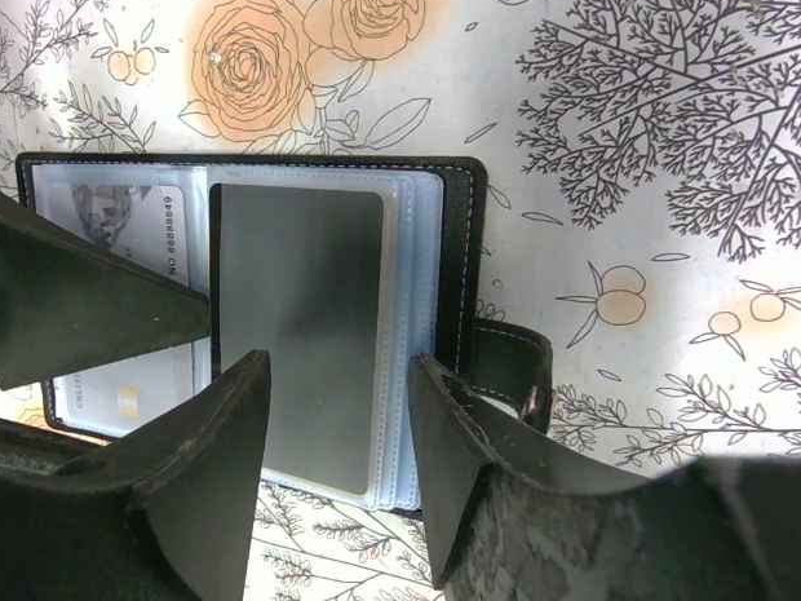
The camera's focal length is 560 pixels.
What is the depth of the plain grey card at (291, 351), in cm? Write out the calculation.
True size ≈ 8.7 cm
Opposite edges: (286, 474), (299, 188)
Size in pixels = √((299 − 286)² + (474 − 188)²) = 286 px
Distance = focal length × true size / size in pixels = 560 × 8.7 / 286 = 17.0 cm
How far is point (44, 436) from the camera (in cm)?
10.3
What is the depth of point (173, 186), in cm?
17.1
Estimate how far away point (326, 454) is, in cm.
16.7
